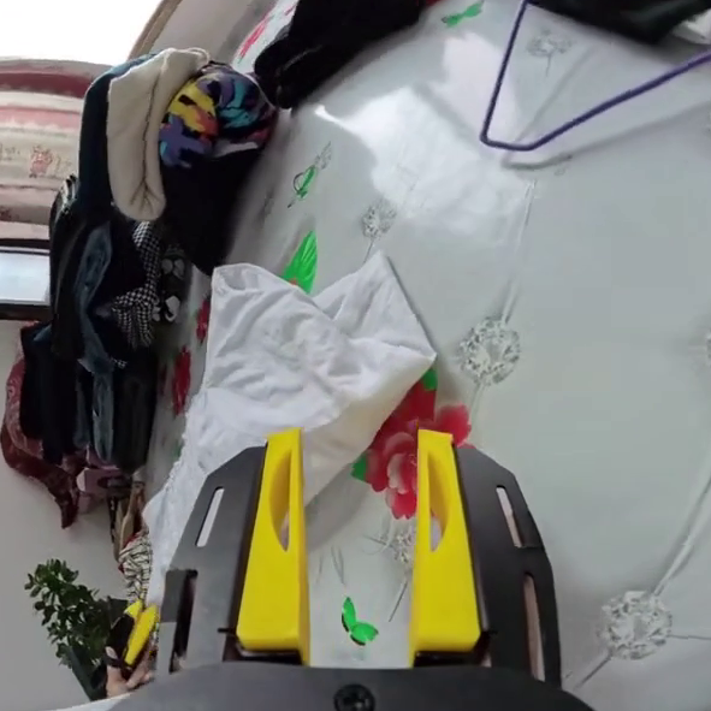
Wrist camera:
[request] I'd like the distance from the camera to the pale quilted bedspread at (630, 356). I need it in centimetres. No need to be exact.
[reply] 10cm
[request] What's the range from the camera to the spot at (360, 307), in centimetres? No need to be exact.
[reply] 21cm
[request] Checking: how far is the spot at (598, 200) from my camera right now, in centimetres? No need to be exact.
[reply] 12cm
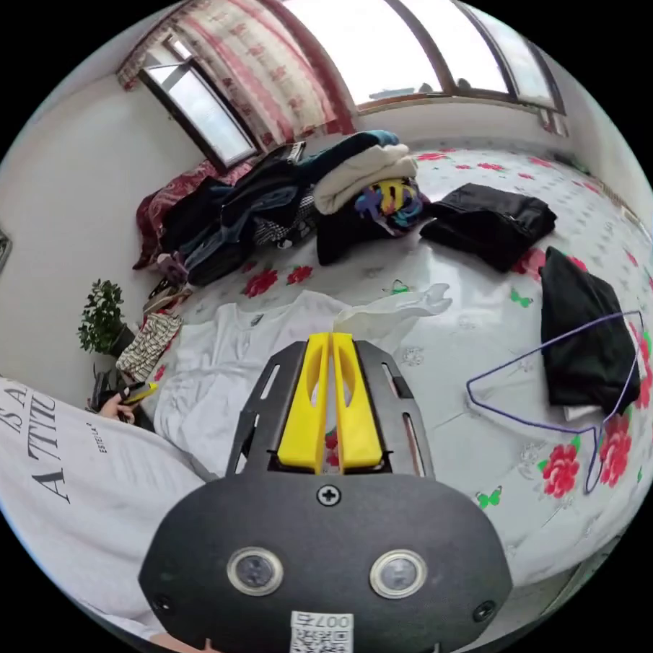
[request] I'd like the distance from the camera to the spot at (236, 257). I need it in centimetres. No need to be exact.
[reply] 70cm
[request] What's the range from the camera to the shirt at (220, 353), in centimetres? No need to be exact.
[reply] 43cm
[request] Checking: how far is the spot at (242, 239) from my camera right now, in centimetres? No need to be exact.
[reply] 59cm
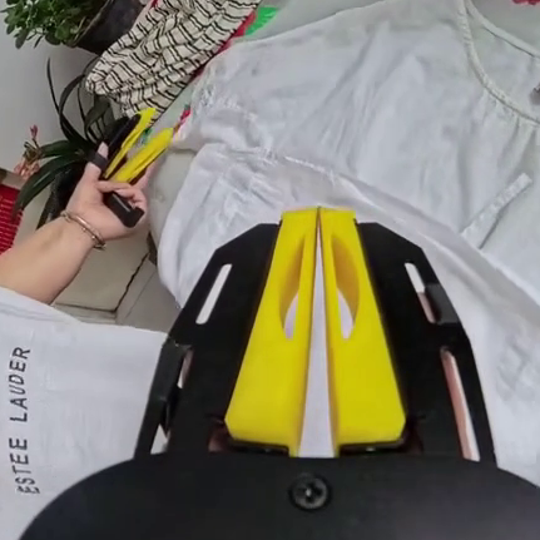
[request] I'd like the distance from the camera to the white short sleeve at (471, 158). I need it in centimetres. No need to be exact.
[reply] 20cm
[request] What's the range from the camera to the striped garment at (177, 33), in centimetres? No need to be exact.
[reply] 48cm
[request] Checking: how far is the spot at (287, 130) from my camera right now, in centimetres? No need to be exact.
[reply] 31cm
